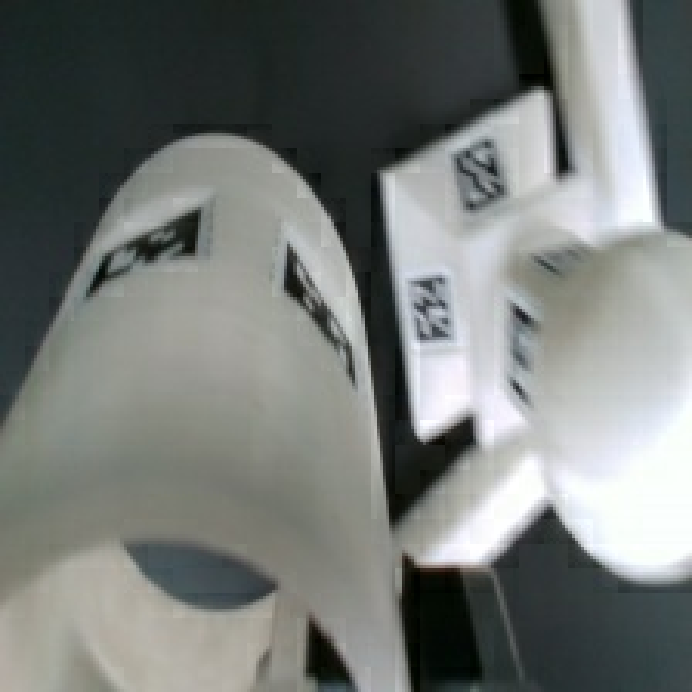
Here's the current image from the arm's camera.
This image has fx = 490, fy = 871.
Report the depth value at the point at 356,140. 0.237 m or so.
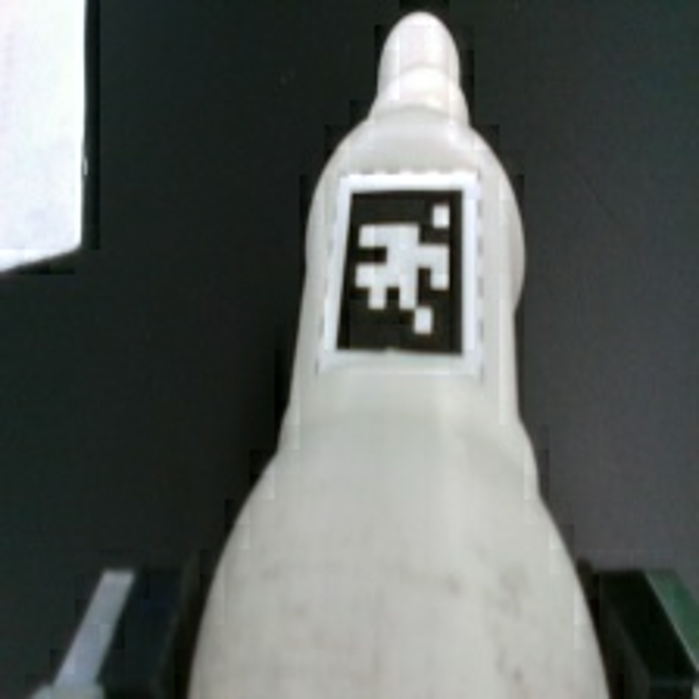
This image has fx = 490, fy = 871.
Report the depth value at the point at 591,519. 0.113 m or so.
